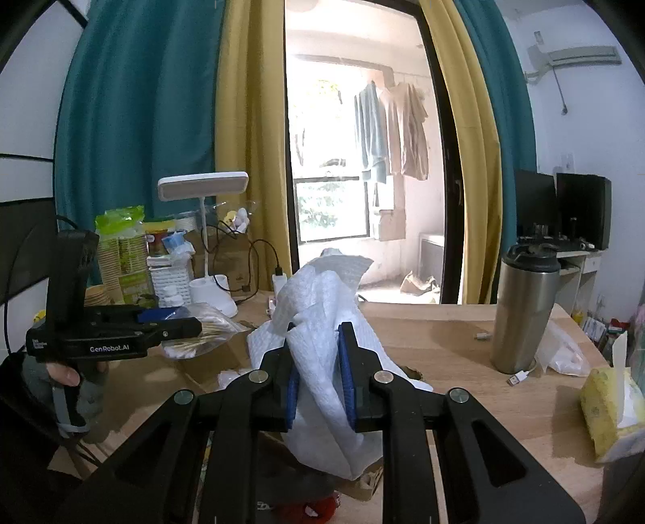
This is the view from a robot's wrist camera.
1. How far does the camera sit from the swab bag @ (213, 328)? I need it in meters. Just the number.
0.22
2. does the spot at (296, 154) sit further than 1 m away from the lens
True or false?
True.
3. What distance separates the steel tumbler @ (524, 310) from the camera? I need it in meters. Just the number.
0.22
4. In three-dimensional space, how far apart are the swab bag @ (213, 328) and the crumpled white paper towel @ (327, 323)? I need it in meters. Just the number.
0.16
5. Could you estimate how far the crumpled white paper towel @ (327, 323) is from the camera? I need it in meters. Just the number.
0.12
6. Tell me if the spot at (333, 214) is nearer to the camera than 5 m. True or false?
True.
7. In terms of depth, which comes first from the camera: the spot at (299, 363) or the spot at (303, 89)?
spot at (299, 363)
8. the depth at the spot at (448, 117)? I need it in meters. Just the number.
0.93
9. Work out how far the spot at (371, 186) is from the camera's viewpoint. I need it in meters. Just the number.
2.46
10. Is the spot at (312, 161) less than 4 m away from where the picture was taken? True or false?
True.
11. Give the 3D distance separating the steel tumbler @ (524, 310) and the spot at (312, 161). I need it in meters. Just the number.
2.26
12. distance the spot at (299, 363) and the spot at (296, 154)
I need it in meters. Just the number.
2.32
